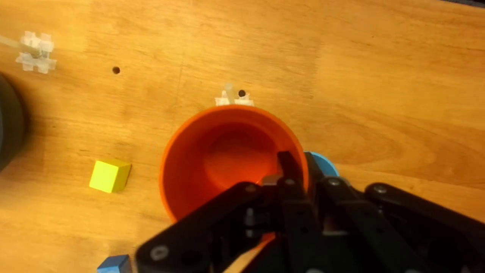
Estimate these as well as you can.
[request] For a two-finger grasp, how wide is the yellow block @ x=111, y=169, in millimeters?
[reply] 40mm.
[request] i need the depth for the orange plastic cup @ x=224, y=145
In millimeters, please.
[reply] 208mm.
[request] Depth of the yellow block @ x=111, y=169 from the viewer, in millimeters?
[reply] 333mm.
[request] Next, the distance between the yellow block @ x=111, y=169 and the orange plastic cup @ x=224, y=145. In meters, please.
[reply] 0.192m.
